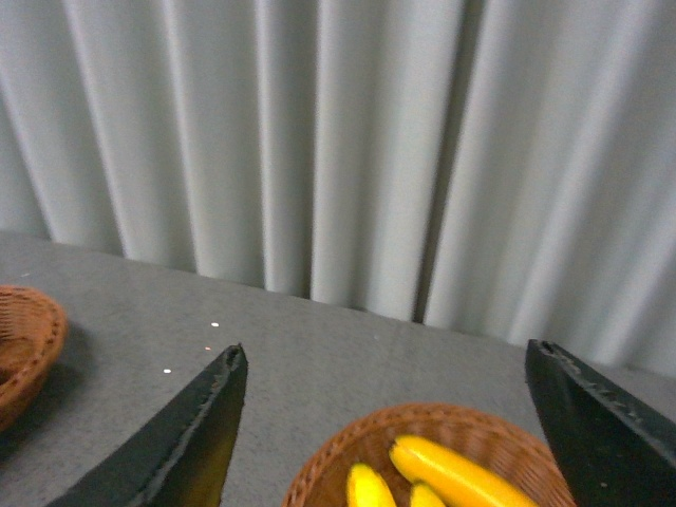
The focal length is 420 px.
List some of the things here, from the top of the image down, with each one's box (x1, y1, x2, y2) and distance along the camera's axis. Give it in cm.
- white curtain: [0, 0, 676, 375]; 48.5 cm
- brown wicker basket: [0, 285, 68, 432]; 49.9 cm
- brown wicker basket: [282, 403, 576, 507]; 37.1 cm
- yellow banana: [390, 435, 537, 507]; 34.2 cm

